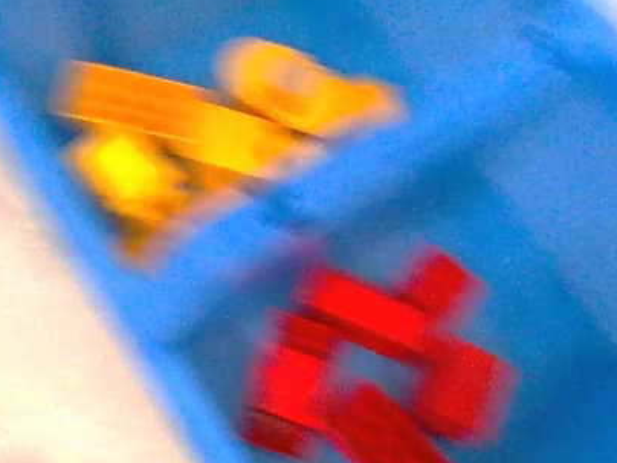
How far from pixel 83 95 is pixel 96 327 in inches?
4.53

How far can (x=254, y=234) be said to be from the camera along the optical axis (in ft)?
0.661

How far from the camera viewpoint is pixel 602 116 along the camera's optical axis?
276 mm

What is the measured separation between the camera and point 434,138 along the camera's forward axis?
0.756 ft

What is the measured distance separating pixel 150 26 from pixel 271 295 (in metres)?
0.153

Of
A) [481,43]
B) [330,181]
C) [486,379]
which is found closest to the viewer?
[330,181]

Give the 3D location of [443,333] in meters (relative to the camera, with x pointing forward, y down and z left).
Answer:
(0.290, 0.050, -0.065)

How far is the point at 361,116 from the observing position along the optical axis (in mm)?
323

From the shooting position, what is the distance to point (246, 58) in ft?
1.029

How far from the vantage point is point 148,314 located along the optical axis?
0.706 ft

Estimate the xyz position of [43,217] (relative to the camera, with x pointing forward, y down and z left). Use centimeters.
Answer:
(29.9, -0.7, 13.5)

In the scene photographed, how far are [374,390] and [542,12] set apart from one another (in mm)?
183

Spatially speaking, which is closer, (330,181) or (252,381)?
(330,181)

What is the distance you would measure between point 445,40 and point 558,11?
0.073 metres

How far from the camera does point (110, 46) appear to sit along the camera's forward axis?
30.9 centimetres

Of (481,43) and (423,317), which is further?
(481,43)

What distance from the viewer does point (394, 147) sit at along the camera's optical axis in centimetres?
22.6

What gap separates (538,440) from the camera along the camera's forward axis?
281 mm

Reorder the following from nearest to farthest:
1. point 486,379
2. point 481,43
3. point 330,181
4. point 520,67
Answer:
point 330,181, point 520,67, point 486,379, point 481,43

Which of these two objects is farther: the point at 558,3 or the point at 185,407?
the point at 558,3

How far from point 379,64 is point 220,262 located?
21.6 centimetres

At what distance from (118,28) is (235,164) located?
92mm

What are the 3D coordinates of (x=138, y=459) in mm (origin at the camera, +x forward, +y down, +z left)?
(270, 107, 80)
